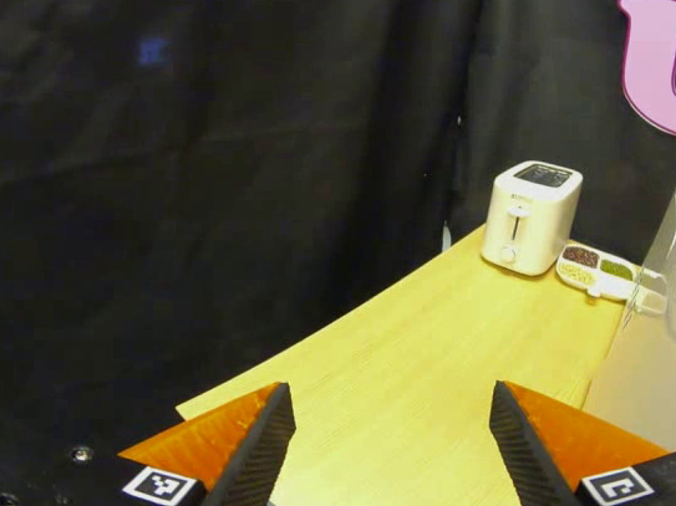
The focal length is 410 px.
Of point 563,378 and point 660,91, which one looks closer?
point 563,378

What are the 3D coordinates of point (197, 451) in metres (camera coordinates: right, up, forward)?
(-0.042, -0.065, 0.095)

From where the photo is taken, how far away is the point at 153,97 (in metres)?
0.399

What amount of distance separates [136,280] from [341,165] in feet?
1.179

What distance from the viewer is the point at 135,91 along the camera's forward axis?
0.381 meters

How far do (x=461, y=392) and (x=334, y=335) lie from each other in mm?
167

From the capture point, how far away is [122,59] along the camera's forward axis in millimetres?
354

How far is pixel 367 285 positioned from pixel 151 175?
52.9 cm

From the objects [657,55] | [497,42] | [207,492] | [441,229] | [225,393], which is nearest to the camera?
[207,492]

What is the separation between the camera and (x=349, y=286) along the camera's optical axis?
0.778 metres

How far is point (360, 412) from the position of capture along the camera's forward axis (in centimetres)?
37.2

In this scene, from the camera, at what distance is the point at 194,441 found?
0.101 meters

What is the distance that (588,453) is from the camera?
0.081 meters

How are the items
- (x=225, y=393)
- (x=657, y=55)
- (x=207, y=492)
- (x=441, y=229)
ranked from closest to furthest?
(x=207, y=492) < (x=225, y=393) < (x=657, y=55) < (x=441, y=229)

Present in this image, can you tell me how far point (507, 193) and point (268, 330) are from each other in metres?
0.461

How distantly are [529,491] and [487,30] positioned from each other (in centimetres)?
89.0

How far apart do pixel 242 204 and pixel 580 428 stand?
50.1cm

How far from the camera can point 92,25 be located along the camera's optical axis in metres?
0.310

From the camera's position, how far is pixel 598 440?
0.085 m

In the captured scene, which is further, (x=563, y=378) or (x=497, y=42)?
(x=497, y=42)

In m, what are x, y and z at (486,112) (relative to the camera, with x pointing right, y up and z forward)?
(0.310, 0.338, 0.752)

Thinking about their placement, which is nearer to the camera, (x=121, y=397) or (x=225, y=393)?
(x=225, y=393)

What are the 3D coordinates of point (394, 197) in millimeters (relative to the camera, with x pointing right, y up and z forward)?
(111, 126, 777)
